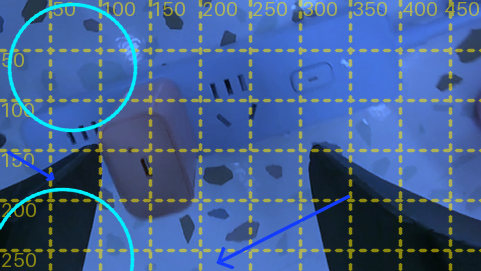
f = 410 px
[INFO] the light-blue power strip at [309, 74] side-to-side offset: Right 2 inches
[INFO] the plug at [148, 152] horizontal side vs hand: Left
